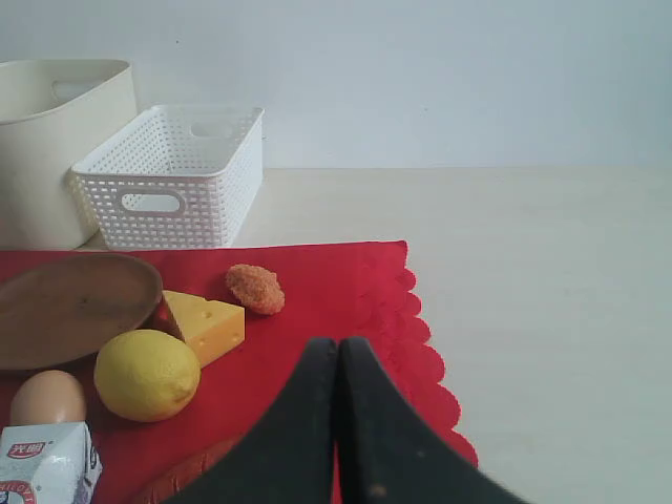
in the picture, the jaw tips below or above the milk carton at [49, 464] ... above
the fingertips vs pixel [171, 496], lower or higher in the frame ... higher
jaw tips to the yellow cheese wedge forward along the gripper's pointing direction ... 22.4 cm
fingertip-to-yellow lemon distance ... 22.8 cm
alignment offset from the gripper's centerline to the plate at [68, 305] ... 21.8 cm left, 13.5 cm down
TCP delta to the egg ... 16.9 cm left, 12.9 cm down, 15.8 cm forward
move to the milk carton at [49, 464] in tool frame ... 14.2 cm left, 12.6 cm down, 10.4 cm forward
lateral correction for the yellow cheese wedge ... 8.6 cm left
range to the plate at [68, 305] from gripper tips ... 38.5 cm
